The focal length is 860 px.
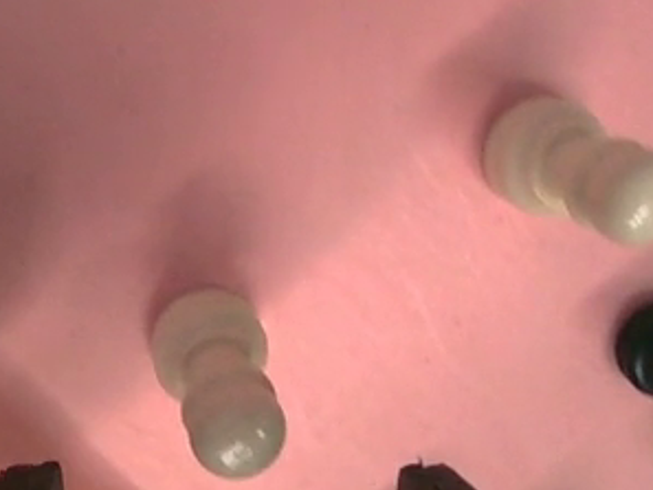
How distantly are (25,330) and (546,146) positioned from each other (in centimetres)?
7.3

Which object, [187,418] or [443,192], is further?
[443,192]

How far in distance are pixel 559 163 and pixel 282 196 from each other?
0.118 ft

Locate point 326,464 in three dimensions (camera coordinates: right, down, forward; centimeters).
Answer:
(0.0, 3.4, 13.4)

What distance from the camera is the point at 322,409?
13.1 centimetres

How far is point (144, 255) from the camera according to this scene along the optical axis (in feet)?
0.376

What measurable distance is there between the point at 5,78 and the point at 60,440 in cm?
5.1

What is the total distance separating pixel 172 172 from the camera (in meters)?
0.112

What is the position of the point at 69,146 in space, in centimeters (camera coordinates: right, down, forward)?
(-3.3, -1.3, 10.7)

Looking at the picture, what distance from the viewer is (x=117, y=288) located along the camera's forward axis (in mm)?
115

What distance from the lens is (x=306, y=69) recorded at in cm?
11.2

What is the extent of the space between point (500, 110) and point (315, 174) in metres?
0.027

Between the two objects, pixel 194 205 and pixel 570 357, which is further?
pixel 570 357

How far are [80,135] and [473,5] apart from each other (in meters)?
0.055

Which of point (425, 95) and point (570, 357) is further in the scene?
point (570, 357)

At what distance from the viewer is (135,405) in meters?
0.122

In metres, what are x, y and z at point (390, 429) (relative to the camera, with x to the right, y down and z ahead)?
(0.009, 0.028, 0.135)

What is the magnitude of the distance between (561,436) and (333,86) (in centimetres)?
7.0

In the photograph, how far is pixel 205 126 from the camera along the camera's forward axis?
11.1 centimetres

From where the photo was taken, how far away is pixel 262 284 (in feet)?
0.397

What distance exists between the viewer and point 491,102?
4.78 inches
